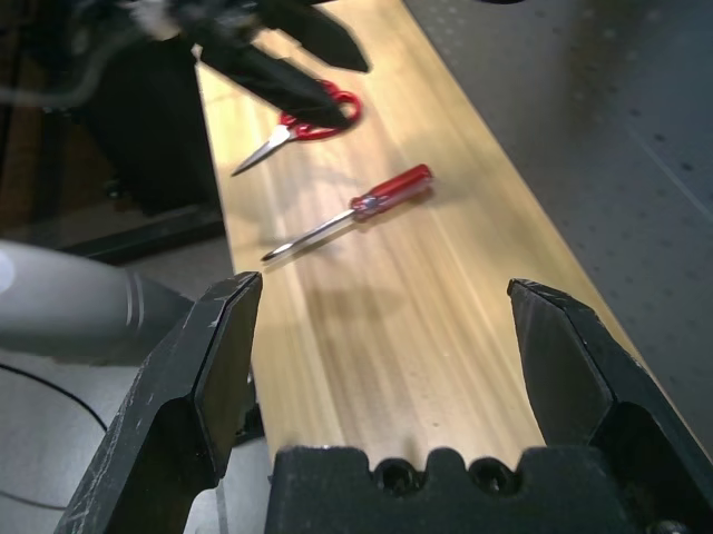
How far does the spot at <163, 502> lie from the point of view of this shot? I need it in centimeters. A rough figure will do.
8
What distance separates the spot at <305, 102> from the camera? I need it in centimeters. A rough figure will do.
25
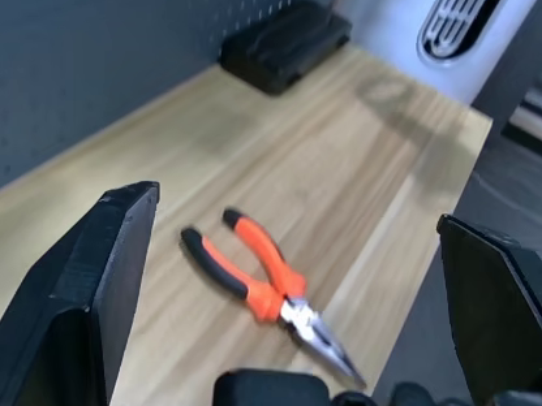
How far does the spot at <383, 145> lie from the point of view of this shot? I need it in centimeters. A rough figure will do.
55
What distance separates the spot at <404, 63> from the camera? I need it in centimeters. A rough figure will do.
100
